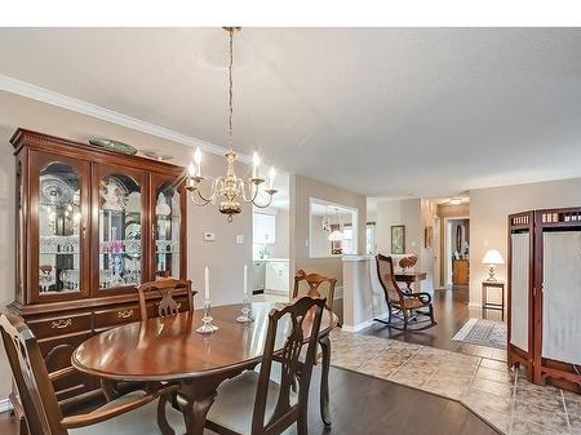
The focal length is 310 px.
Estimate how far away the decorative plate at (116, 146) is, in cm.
249.1
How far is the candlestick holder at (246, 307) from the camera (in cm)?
213.2
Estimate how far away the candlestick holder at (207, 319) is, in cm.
185.6
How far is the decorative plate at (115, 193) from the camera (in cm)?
256.4
